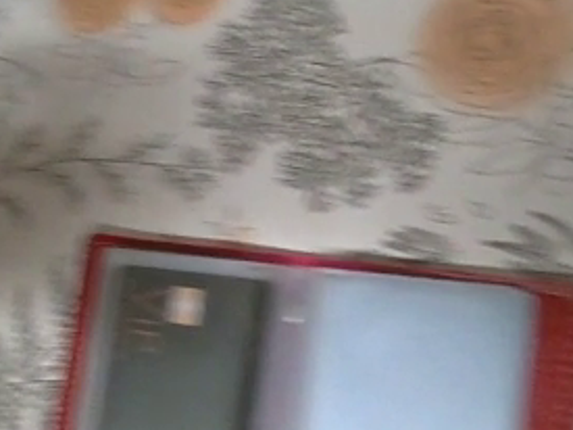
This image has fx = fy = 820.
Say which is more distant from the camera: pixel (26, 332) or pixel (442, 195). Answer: pixel (26, 332)
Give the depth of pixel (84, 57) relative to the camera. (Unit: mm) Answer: 292
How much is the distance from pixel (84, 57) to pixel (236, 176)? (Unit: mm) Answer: 82
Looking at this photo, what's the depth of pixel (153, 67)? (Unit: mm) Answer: 276
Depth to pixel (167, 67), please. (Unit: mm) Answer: 273
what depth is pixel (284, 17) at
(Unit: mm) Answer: 256
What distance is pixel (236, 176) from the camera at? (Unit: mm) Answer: 253
